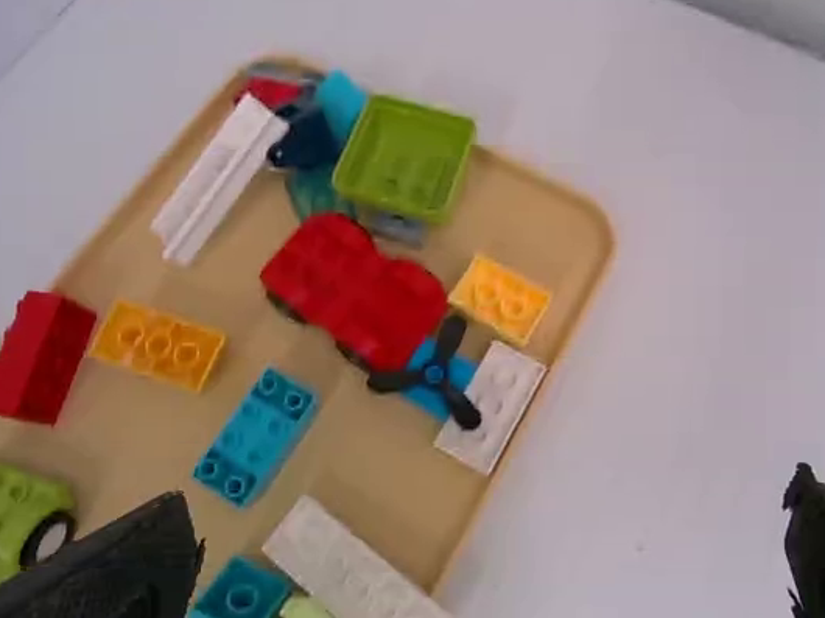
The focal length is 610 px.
<question>Which side of the white block at pixel (492, 407), left or right, should a spoon go if it must sit between the white block at pixel (492, 407) and the red block at pixel (36, 358) in the picture?</question>
<answer>Left</answer>
<question>If someone named the wrong side of the white block at pixel (492, 407) for the red block at pixel (36, 358) from the camera's view, which side would the error say: left or right?</question>
<answer>Right</answer>
